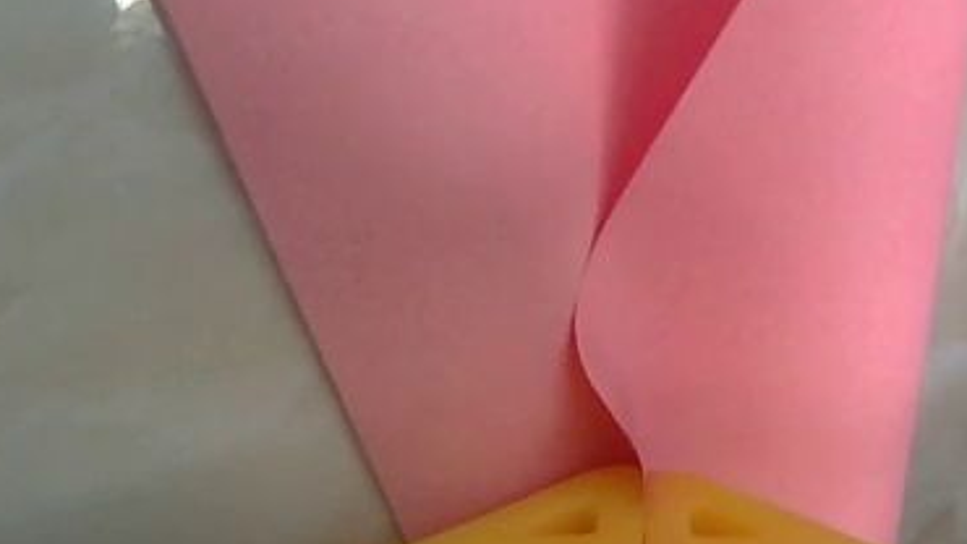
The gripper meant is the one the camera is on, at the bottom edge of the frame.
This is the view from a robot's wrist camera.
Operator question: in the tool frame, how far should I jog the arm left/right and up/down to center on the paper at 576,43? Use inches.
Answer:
0.2 left, 1.7 up
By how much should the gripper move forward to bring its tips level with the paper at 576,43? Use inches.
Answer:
0.3
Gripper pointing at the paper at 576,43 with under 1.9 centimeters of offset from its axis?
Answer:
No.
